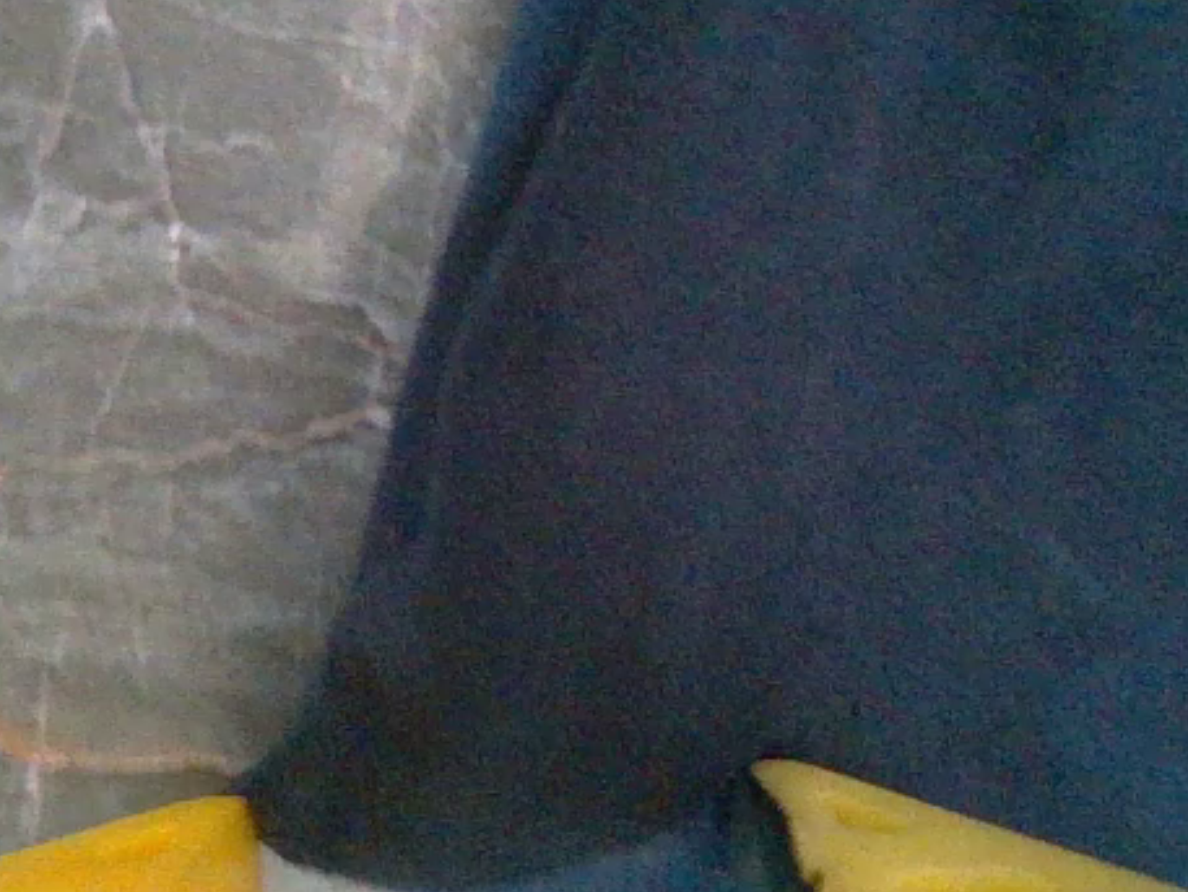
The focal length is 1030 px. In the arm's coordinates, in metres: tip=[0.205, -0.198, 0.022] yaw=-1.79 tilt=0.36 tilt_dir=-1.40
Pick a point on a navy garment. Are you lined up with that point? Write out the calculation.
Navy garment: pixel (859, 425)
Going straight down, the gripper lands at: (471, 781)
Gap right in the picture ~ 0.040 m
Gap up in the picture ~ 0.031 m
Picture right, in the arm's axes = (cos(yaw), sin(yaw)) = (cos(-1.79), sin(-1.79)) = (-0.217, -0.976)
Picture up, in the arm's axes = (-sin(yaw), cos(yaw)) = (0.976, -0.217)
Move = gap right * picture right + gap up * picture up = 0.040 * (-0.217, -0.976) + 0.031 * (0.976, -0.217) = (0.022, -0.046) m
Goal = tip + move = (0.205, -0.198) + (0.022, -0.046) = (0.227, -0.244) m
Distance to move = sqrt(0.022**2 + (-0.046)**2) = 0.051 m
Lined up (within 0.02 m)? 0.051 >= 0.02, so no
